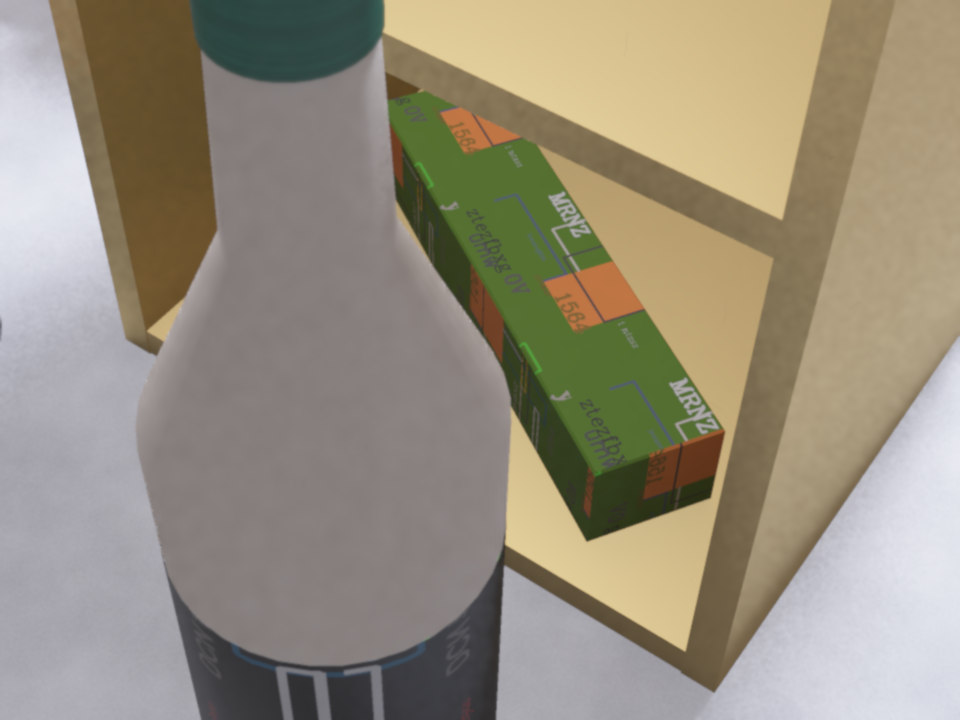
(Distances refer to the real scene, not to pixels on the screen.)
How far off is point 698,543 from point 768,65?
0.606 ft

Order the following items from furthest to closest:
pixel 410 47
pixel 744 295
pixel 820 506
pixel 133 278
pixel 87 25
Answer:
1. pixel 744 295
2. pixel 133 278
3. pixel 820 506
4. pixel 87 25
5. pixel 410 47

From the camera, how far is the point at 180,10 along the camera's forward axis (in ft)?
1.654

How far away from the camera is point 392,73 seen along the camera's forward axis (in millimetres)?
398

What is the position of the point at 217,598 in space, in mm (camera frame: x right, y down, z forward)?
(-52, 48, 322)

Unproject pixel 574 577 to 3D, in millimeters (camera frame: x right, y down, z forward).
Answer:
(30, 68, 508)

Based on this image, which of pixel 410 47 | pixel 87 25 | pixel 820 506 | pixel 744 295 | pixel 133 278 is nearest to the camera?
pixel 410 47

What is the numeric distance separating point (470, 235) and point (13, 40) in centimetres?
26.0

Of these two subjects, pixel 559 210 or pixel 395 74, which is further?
pixel 559 210

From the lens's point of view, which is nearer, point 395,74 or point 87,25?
point 395,74

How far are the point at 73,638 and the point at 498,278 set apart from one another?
17.9 centimetres

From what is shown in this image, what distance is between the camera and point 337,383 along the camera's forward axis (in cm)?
28.6

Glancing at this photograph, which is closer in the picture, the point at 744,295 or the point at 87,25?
the point at 87,25

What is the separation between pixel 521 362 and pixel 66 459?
16.0 cm

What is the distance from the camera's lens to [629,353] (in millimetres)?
519

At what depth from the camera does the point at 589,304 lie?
53.3 cm

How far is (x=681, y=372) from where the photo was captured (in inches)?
20.26

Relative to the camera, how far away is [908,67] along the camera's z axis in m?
0.330

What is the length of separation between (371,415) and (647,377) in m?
0.233

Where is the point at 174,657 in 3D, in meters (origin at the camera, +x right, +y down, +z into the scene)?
(-0.095, 0.092, 0.501)

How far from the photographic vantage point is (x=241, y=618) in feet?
1.060

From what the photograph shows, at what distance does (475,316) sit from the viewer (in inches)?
22.02

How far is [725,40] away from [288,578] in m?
0.175
